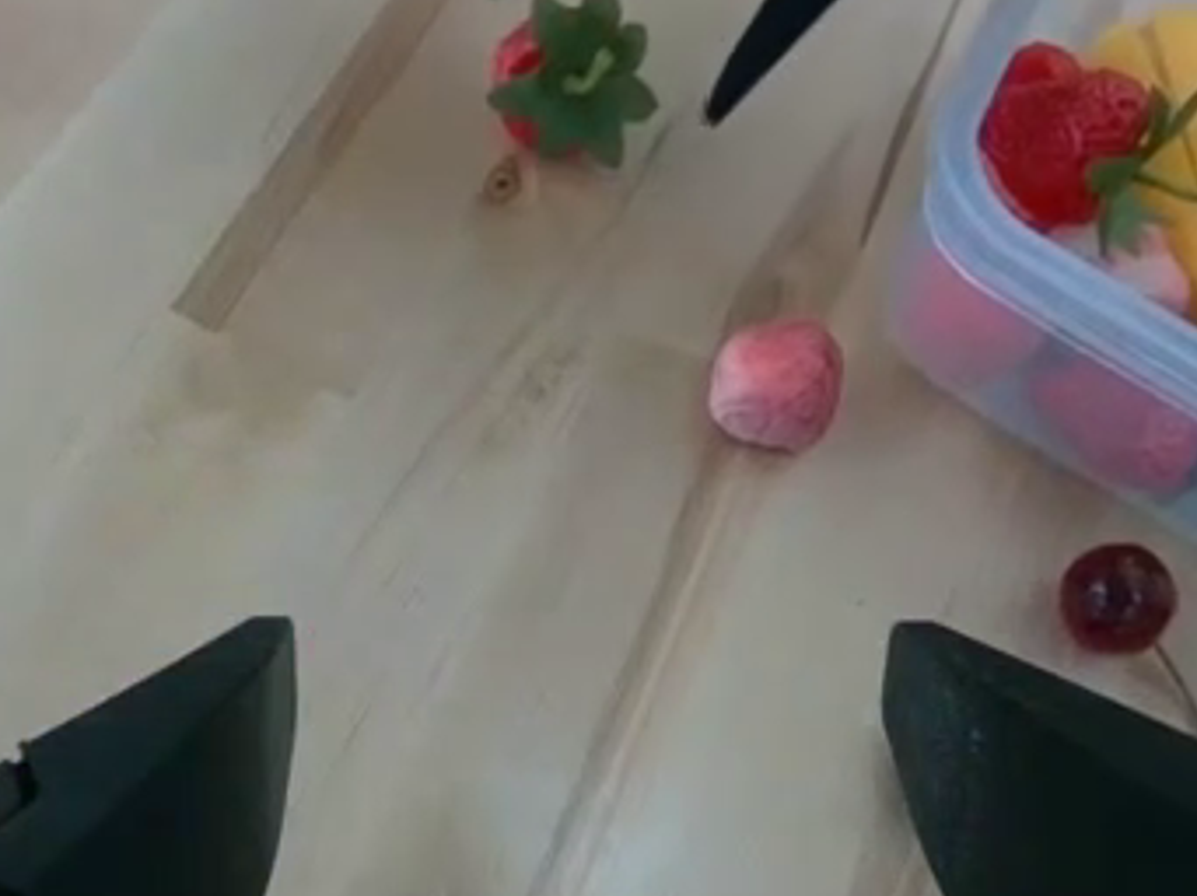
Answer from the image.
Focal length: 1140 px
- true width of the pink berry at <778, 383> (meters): 0.028
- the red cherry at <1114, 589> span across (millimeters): 23
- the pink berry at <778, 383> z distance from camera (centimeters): 23.4
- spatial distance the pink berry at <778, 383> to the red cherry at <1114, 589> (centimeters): 8.0
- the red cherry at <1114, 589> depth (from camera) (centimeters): 23.1
